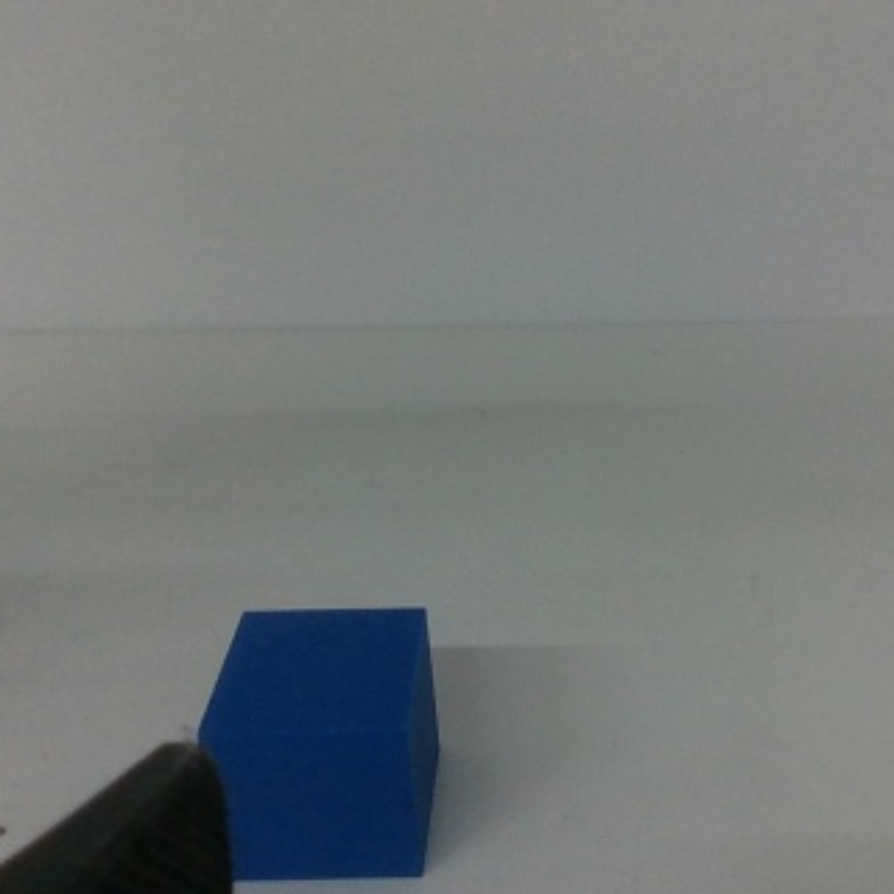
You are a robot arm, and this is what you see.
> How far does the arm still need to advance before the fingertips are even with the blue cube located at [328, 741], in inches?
Approximately 6.0 in.
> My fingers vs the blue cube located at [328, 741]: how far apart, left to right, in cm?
Left by 5.5 cm.
